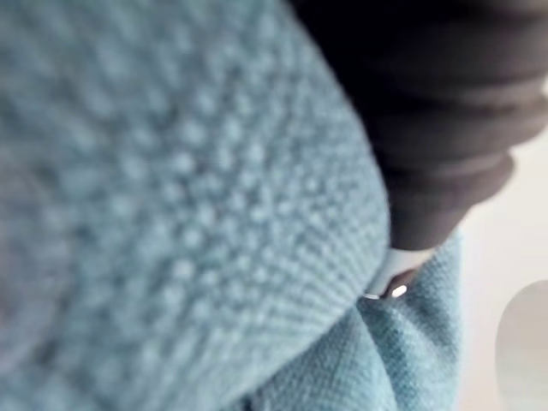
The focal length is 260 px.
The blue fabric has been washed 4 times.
1. Next, the distance between the spot at x=177, y=202 and the spot at x=277, y=180. Give it in metres. Leave out the unit.
0.015
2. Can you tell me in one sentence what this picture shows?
A blurry close-up of textured blue-grey fabric fills much of the view, with a dark ridged object and a small shiny piece beside it against a pale background.
3. From this vantage point, how far off is the blue fabric seen at x=170, y=215? Give it in metres. Leave out the unit.
0.034
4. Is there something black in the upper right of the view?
Yes, there is.
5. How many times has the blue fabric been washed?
The blue fabric has been washed 4 times.
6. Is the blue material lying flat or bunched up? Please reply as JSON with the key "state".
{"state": "bunched up"}
